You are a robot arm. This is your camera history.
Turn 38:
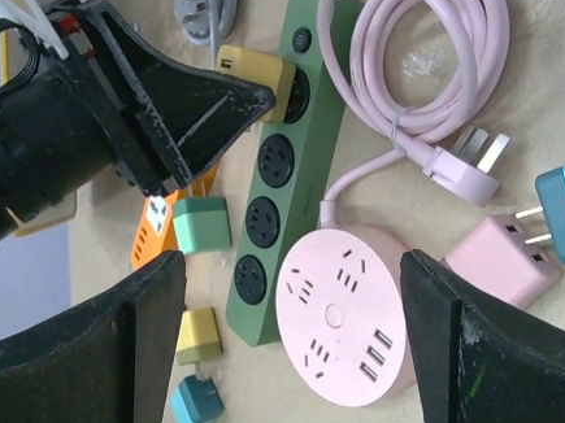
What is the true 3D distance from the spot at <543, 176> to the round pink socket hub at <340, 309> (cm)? 14.0 cm
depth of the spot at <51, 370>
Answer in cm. 7.0 cm
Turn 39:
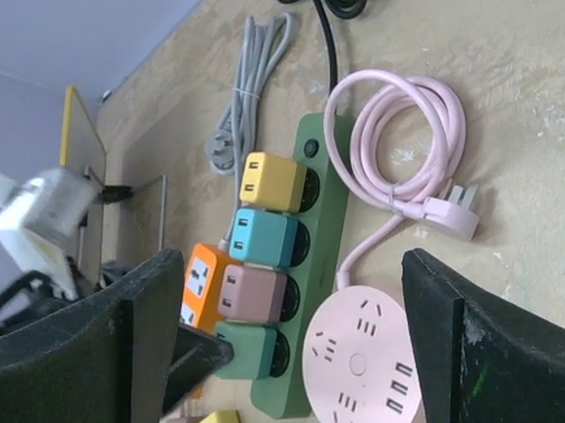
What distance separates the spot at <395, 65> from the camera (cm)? 40.6 cm
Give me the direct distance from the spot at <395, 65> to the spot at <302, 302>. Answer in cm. 20.3 cm
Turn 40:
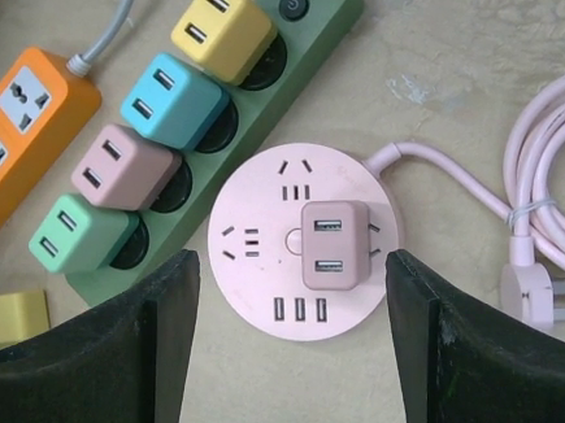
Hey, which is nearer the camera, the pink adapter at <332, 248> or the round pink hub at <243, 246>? The pink adapter
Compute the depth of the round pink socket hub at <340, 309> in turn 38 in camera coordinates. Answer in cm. 30.6 cm
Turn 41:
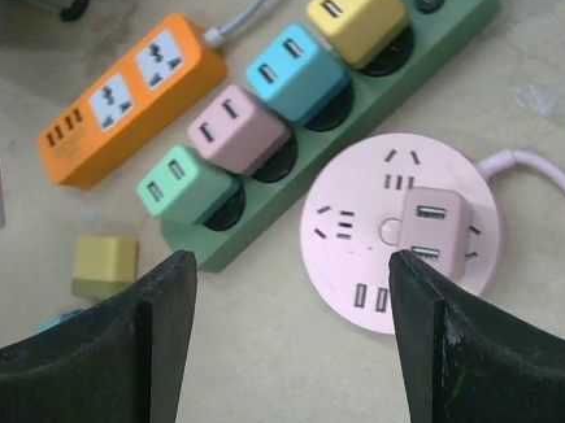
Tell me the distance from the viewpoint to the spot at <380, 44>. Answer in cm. 27.3 cm
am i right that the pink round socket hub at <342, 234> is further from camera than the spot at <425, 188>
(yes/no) Yes
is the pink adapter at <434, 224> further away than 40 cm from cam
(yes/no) No
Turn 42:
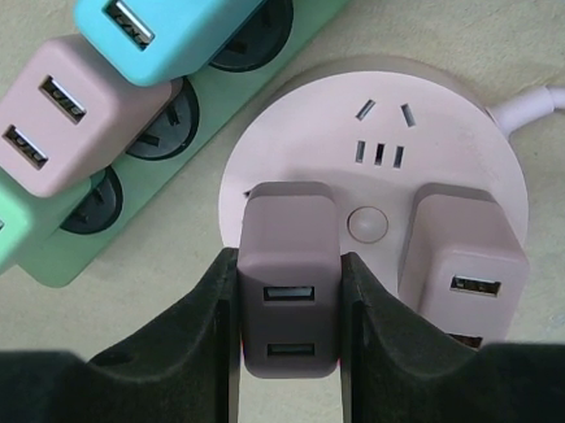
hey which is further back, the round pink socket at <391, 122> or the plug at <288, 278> The round pink socket
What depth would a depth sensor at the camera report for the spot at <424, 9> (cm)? 17.4 cm
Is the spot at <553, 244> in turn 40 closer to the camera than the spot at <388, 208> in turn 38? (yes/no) Yes
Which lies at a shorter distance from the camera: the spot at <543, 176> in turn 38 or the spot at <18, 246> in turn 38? The spot at <543, 176> in turn 38
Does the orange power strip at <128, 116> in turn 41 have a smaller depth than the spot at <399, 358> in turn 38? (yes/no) No
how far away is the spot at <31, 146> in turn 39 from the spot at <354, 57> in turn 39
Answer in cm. 65.2 cm
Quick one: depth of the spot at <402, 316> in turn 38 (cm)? 27.2 cm
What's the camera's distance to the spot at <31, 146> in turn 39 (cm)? 87.3 cm
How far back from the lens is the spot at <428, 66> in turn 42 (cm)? 17.8 cm
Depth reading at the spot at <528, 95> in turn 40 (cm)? 26.8 cm
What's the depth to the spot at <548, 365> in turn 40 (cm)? 6.7 cm
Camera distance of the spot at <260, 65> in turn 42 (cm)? 16.1 cm
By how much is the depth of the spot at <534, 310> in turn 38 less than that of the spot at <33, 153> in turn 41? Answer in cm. 20.4 cm
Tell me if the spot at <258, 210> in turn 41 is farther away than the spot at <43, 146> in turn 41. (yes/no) No
